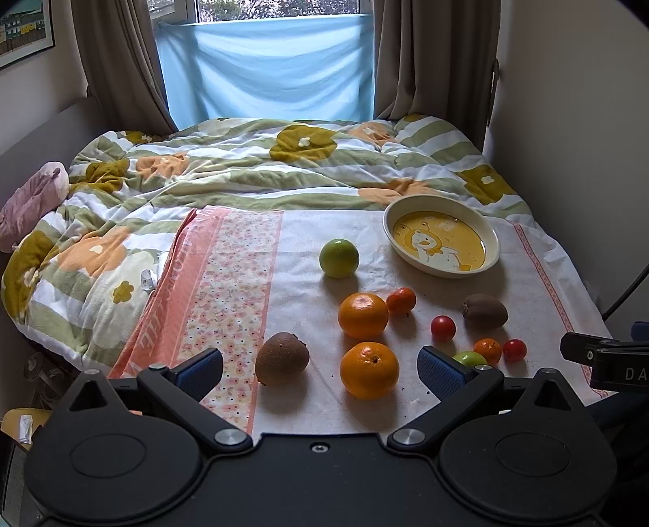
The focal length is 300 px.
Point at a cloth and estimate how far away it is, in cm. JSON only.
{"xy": [433, 50], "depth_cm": 96.8}
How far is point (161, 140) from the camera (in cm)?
131.1
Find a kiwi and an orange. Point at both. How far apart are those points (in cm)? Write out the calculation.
Kiwi: pixel (282, 357), depth ≈ 30.4 cm
Orange: pixel (370, 367), depth ≈ 28.4 cm
Difference in the image plane ≈ 8.7 cm
Depth difference = 30.4 − 28.4 = 2.0 cm
Total distance = √(difference in the image plane² + depth difference²) = √(8.7² + 2.0²) = 8.9 cm
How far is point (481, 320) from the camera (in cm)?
34.3
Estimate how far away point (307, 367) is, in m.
0.335
